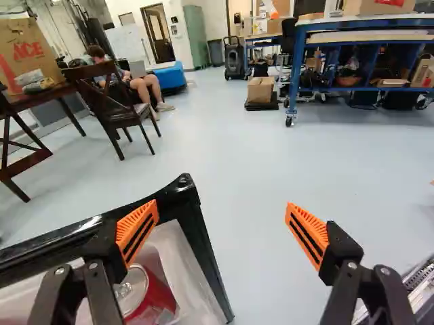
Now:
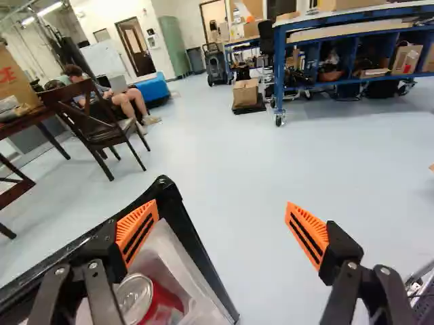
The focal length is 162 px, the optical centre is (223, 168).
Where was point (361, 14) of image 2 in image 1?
[385, 21]
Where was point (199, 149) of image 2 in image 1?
[207, 140]
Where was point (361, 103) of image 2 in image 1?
[376, 112]
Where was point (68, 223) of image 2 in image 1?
[79, 193]
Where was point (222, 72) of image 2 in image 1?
[239, 67]
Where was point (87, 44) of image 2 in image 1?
[112, 26]
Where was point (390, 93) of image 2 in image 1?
[409, 106]
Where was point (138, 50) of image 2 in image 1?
[160, 37]
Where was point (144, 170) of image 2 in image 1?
[153, 155]
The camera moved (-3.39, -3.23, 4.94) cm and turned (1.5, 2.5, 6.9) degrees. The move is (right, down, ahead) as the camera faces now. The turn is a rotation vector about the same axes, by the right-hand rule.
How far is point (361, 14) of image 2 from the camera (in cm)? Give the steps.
Match in image 1: (385, 21)
Lens distortion: too large to triangulate
Estimated depth ≈ 124.4 cm
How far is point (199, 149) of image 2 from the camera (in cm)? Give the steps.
Match in image 1: (207, 140)
Lens distortion: small
Corrected for the turn = (207, 140) rotated by (-1.5, -2.5, -6.9) degrees = (197, 147)
Shift in x = 197 - 199 = -2 px, too small to triangulate
Estimated depth ≈ 190.7 cm
